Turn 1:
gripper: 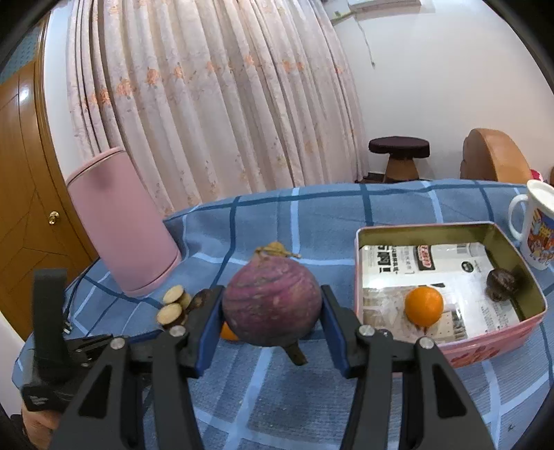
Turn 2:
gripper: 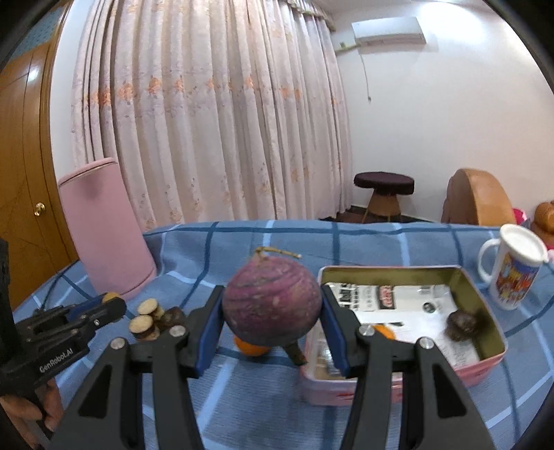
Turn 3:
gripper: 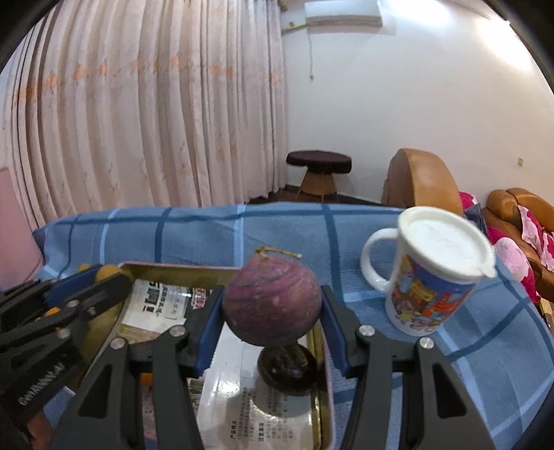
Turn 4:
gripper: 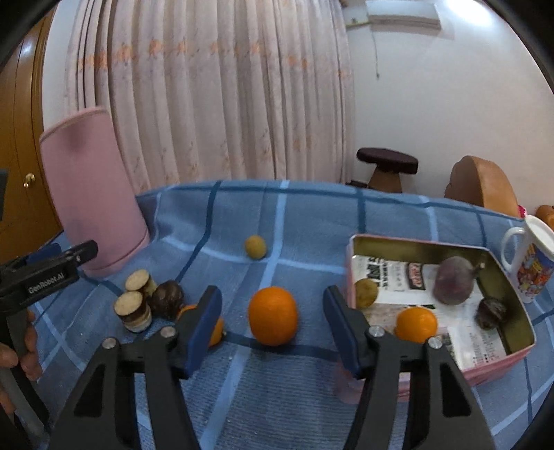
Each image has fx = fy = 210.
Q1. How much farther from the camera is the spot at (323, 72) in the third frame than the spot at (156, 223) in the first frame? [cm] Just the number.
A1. 141.0

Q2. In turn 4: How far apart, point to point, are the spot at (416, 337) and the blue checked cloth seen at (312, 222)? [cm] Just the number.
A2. 18.1

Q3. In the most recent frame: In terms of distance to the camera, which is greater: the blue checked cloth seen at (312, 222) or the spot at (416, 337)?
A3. blue checked cloth seen at (312, 222)

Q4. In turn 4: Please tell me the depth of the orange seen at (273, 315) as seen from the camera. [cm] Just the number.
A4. 14.3

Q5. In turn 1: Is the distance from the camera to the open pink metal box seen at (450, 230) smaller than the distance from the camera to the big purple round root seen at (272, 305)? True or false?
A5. False.

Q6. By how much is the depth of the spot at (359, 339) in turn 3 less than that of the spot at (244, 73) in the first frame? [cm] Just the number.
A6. 95.2

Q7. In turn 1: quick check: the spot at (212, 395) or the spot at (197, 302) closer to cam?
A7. spot at (212, 395)

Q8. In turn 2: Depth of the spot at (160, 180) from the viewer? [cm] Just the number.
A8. 93.8

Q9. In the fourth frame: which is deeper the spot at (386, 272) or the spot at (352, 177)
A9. spot at (352, 177)

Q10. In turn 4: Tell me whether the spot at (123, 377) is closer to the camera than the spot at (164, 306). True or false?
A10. True.

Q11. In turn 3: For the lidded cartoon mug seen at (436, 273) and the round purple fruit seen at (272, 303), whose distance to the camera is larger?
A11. lidded cartoon mug

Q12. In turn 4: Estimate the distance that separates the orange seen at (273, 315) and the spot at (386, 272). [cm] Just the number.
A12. 14.4

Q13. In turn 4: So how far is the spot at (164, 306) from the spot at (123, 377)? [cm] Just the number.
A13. 13.7

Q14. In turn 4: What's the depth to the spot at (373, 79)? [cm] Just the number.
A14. 164.8

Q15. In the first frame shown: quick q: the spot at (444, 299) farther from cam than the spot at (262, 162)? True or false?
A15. False.

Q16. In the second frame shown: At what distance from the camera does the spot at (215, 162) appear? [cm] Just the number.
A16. 115.2

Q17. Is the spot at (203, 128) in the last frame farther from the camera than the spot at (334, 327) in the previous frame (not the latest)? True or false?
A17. True.

